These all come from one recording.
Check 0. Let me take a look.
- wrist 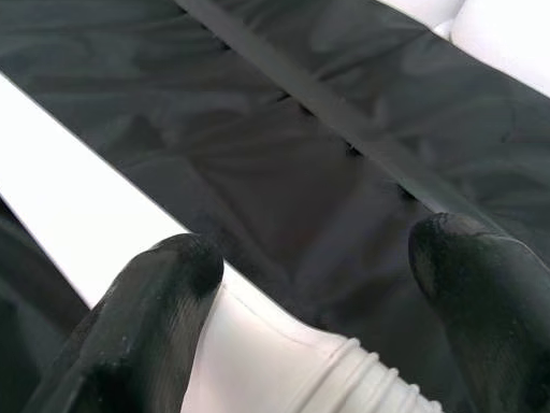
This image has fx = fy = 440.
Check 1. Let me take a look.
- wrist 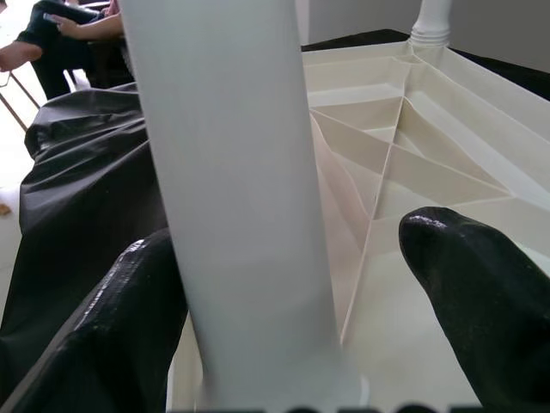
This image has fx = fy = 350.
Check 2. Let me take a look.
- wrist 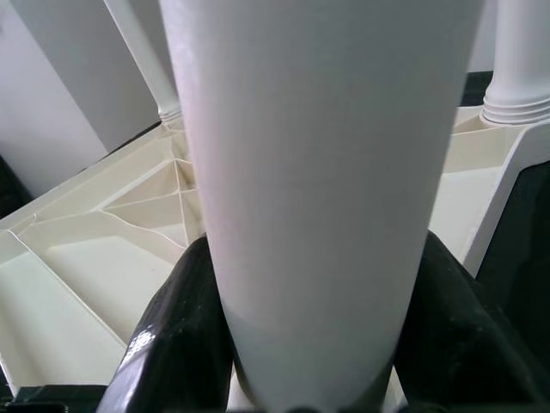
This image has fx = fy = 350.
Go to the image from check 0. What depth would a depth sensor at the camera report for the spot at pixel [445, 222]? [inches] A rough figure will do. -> 4 inches.
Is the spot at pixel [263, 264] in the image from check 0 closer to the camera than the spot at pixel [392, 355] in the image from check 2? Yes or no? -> No.
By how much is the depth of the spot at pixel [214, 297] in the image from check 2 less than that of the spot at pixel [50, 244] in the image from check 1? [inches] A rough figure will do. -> 7 inches.
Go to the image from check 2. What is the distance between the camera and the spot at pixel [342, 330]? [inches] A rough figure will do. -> 2 inches.
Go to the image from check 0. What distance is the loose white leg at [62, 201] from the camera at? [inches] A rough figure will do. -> 5 inches.
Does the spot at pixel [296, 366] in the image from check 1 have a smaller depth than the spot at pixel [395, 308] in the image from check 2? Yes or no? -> No.
